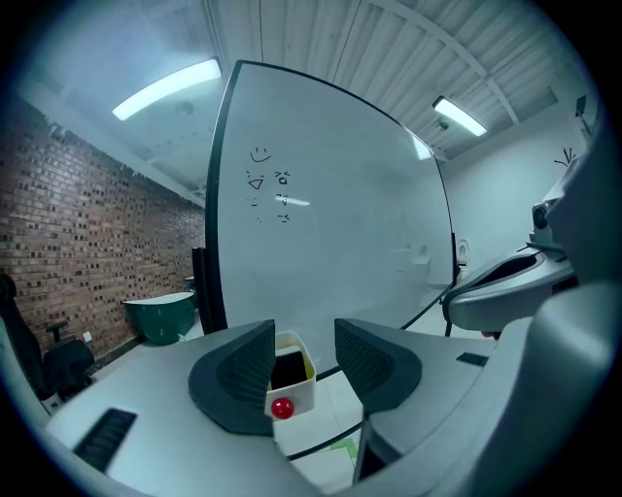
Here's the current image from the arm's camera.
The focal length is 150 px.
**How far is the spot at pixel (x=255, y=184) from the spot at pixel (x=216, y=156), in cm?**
9 cm

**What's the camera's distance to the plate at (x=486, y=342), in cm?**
Not in frame

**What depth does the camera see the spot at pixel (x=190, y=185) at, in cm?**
266 cm

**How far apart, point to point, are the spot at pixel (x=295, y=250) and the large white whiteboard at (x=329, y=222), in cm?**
10 cm

